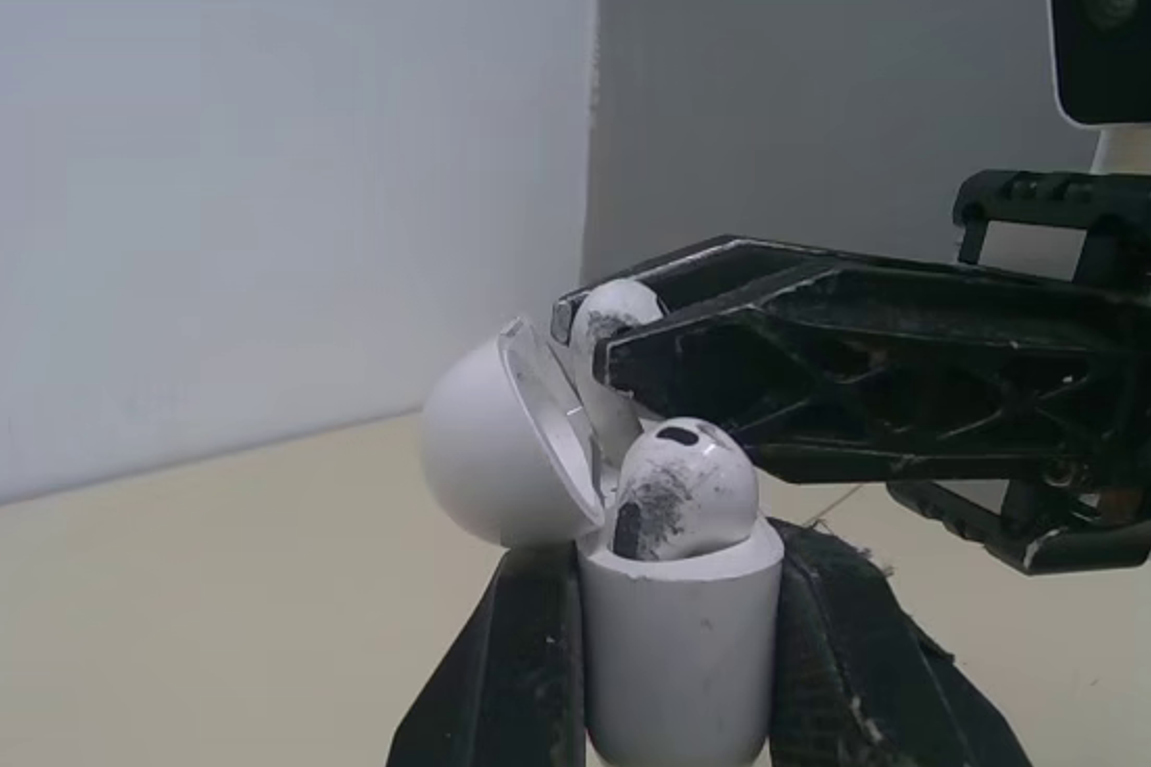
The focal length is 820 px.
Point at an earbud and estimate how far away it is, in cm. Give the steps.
Position in the image: (687, 499)
Edge pixels: (618, 489), (757, 489)
Size in pixels = 757 - 618 = 139 px
Physical size ≈ 1.4 cm
Distance = focal length × physical size / size in pixels = 820 × 1.4 / 139 = 8.3 cm
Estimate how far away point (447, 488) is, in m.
0.084
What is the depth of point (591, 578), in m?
0.079
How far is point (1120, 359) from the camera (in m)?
0.104
